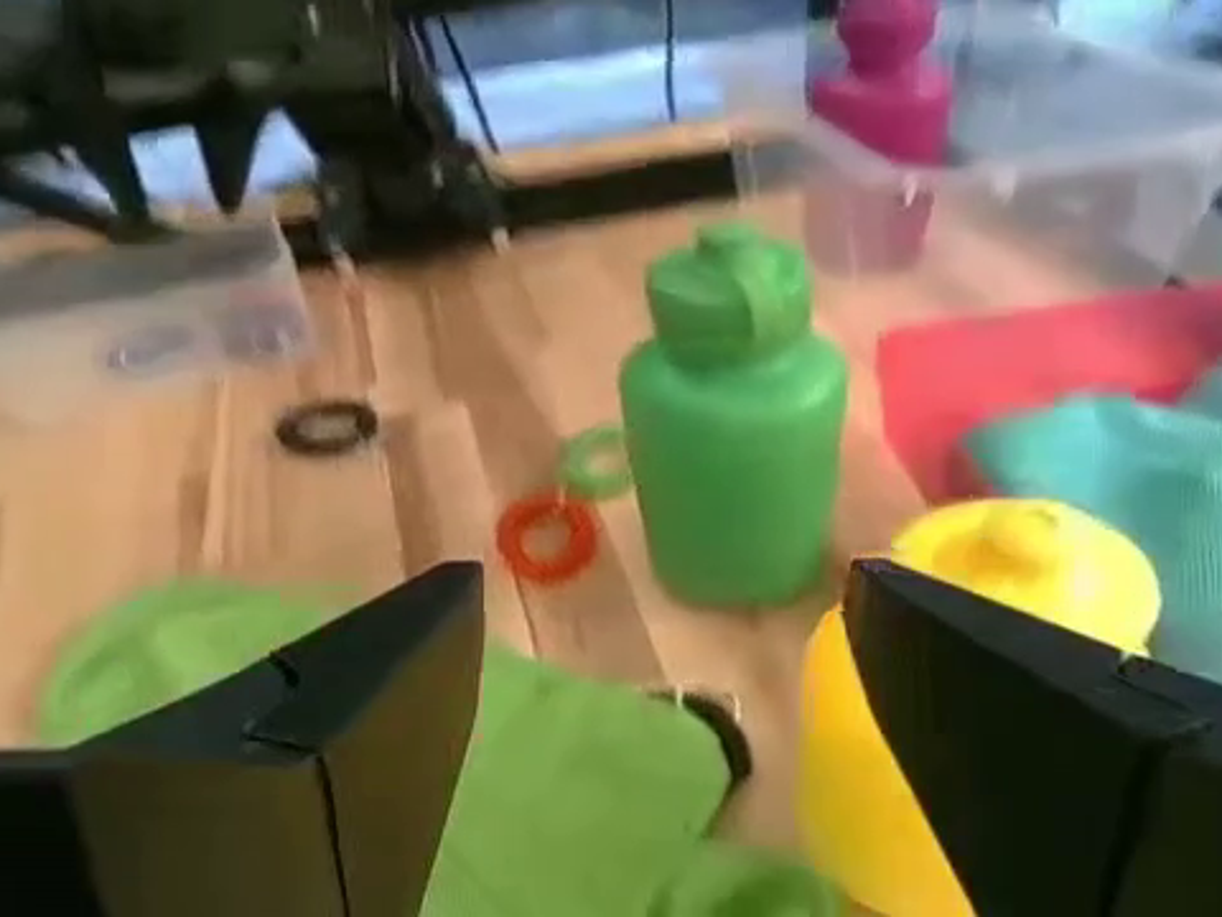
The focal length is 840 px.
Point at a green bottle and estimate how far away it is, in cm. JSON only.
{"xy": [737, 378], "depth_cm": 26.5}
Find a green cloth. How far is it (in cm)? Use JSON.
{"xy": [596, 773], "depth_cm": 29.7}
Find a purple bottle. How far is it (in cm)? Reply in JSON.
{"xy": [879, 100], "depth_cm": 43.2}
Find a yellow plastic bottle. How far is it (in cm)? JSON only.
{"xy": [1027, 551], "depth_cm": 16.6}
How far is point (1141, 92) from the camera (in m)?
0.41
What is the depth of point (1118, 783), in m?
0.06
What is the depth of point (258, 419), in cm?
50.8
